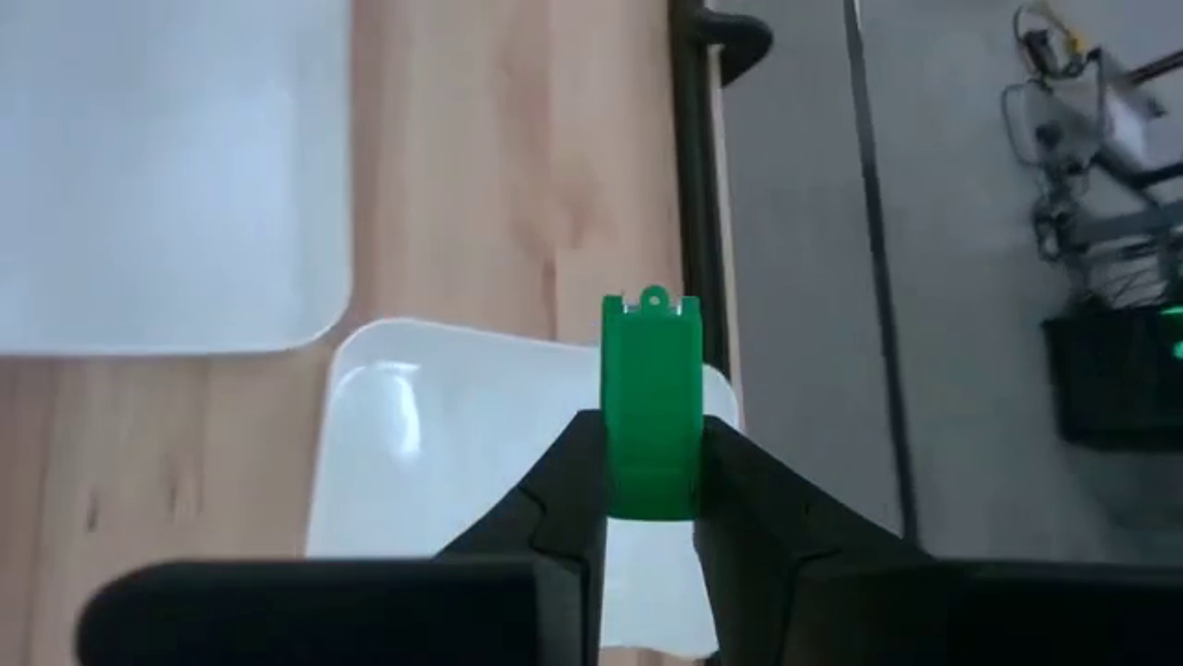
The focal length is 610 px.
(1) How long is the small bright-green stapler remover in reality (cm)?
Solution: 3.9
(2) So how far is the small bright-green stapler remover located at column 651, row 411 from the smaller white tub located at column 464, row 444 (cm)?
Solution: 16.9
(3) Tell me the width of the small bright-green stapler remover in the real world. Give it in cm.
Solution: 1.7
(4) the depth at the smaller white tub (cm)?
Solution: 25.2
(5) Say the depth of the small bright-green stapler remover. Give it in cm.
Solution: 9.9
